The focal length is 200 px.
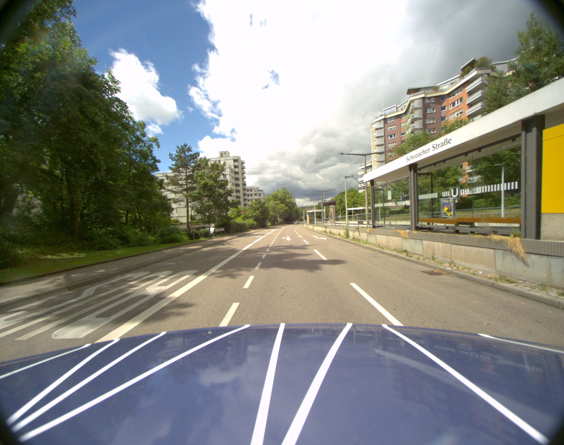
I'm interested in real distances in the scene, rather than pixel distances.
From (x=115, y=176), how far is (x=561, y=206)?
1838cm

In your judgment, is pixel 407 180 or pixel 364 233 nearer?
pixel 407 180

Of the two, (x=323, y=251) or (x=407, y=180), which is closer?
(x=407, y=180)

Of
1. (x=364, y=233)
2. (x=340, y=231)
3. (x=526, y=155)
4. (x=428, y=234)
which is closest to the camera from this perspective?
(x=526, y=155)

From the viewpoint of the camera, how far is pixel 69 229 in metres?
14.4

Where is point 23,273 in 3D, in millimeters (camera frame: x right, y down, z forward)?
(-8650, 1631, 6602)

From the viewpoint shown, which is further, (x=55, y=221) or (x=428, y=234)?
(x=55, y=221)

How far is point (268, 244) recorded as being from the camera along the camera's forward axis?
15.1 meters

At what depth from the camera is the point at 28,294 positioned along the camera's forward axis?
16.1ft

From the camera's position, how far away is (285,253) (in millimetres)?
10337

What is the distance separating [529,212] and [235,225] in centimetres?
2793

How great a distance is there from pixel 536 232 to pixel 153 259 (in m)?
12.3

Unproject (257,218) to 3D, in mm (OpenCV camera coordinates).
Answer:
(-6339, -1444, 48144)

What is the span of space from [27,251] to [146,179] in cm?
1357

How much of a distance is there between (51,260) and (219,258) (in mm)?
8310

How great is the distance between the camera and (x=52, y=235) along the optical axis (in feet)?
39.6

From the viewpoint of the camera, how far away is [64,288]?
5283 mm

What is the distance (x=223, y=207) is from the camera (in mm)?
24103

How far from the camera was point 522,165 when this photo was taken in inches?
157

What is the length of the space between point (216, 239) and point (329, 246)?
12.5m

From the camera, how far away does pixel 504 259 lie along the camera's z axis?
4416 millimetres

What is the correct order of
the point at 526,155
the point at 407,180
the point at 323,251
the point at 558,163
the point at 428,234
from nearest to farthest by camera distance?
the point at 558,163 < the point at 526,155 < the point at 428,234 < the point at 407,180 < the point at 323,251

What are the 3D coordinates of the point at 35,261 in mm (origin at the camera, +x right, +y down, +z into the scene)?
(-11611, 1712, 9289)
